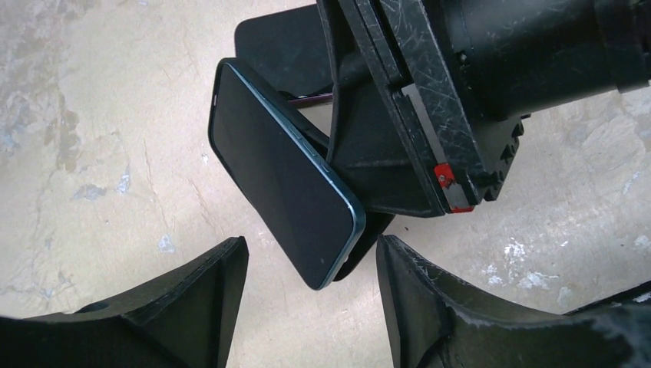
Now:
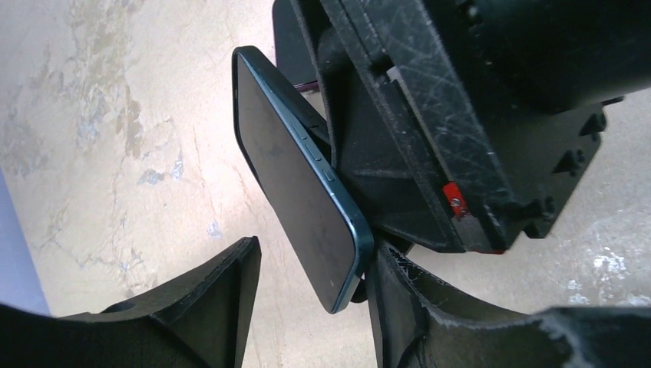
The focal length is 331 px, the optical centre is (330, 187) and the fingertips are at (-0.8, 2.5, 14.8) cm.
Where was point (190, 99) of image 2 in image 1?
[140, 112]
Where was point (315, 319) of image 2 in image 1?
[274, 324]
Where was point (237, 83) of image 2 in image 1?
[218, 91]
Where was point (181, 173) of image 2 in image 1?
[128, 187]
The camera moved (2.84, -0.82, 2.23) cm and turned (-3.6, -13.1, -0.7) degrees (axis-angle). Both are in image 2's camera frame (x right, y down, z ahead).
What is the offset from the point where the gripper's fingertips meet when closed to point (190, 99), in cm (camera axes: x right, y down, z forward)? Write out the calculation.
Same point in image 1: (140, 112)
Lens distortion: small
With the camera's turn undone = (140, 112) rotated by (3.6, 13.1, 0.7) degrees = (229, 96)
Disparity in x = 229 - 190 = 39 px
Pixels from centre = 229 - 330 = -101 px
Depth = (focal length × move right - pixels from centre × move ahead) / disparity = (331 × 2.84 - (-101) × 2.23) / 39 = (940.04 - (-225.23)) / 39 = 1165.27 / 39 = 29.9 cm
Right of the camera ≈ -12.8 cm
Down from the camera ≈ -8.1 cm
Offset = (right, down, depth) - fingertips = (-12.8, -8.1, 29.9) - (-0.8, 2.5, 14.8) = (-12.0, -10.6, 15.1) cm
Between the fingers? no
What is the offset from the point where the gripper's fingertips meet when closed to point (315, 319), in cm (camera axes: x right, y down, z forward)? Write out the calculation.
Same point in image 1: (274, 324)
Lens distortion: small
With the camera's turn undone = (274, 324) rotated by (3.6, 13.1, 0.7) degrees = (349, 298)
Disparity in x = 349 - 315 = 34 px
Pixels from centre = 349 - 330 = 19 px
Depth = (focal length × move right - pixels from centre × move ahead) / disparity = (331 × 2.84 - 19 × 2.23) / 34 = (940.04 - 42.37) / 34 = 897.67 / 34 = 26.4 cm
Right of the camera = (x - centre x) × depth / focal length = (315 - 330) × 26.4 / 331 = -1.2 cm
Down from the camera = (y - centre y) × depth / focal length = (319 - 187) × 26.4 / 331 = 10.5 cm
Offset = (right, down, depth) - fingertips = (-1.2, 10.5, 26.4) - (-0.8, 2.5, 14.8) = (-0.4, 8.0, 11.6) cm
Between the fingers? no
